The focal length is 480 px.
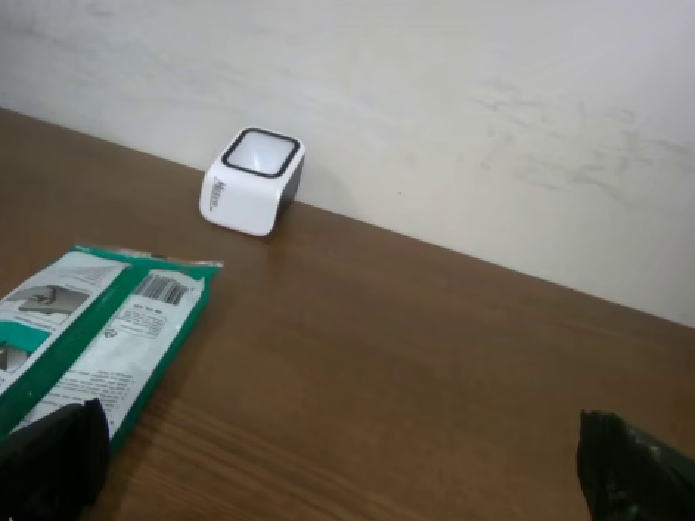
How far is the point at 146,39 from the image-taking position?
0.62 meters

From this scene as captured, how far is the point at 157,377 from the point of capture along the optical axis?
0.32 meters

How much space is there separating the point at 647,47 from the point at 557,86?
3.46 inches

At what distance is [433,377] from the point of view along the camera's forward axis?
0.40 meters

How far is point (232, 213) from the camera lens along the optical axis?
534 mm

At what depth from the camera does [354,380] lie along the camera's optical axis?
374mm

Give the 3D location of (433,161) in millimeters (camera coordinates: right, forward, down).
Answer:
(105, 597, -123)

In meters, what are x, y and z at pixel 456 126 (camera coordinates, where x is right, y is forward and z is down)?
(0.129, 0.573, -0.160)

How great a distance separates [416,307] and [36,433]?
430 mm

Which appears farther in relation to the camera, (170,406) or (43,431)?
(170,406)

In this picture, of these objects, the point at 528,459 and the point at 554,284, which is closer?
the point at 528,459

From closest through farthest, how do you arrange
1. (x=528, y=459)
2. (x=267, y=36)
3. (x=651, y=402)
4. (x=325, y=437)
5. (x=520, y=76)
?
(x=325, y=437), (x=528, y=459), (x=651, y=402), (x=520, y=76), (x=267, y=36)

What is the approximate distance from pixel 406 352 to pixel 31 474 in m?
0.36

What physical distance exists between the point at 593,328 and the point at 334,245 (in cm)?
30.5

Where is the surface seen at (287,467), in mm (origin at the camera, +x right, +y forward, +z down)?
(-37, 290, 126)

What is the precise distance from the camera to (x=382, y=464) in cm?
31.0

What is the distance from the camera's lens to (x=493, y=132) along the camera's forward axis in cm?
56.5

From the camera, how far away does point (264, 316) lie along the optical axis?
41.8cm

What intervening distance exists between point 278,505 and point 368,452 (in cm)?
7.2

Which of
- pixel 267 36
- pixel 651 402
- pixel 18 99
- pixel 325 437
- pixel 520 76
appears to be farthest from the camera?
pixel 18 99

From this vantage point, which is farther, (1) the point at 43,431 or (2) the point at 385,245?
(2) the point at 385,245

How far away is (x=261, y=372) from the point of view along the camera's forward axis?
1.169 feet

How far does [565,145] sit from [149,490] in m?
0.53
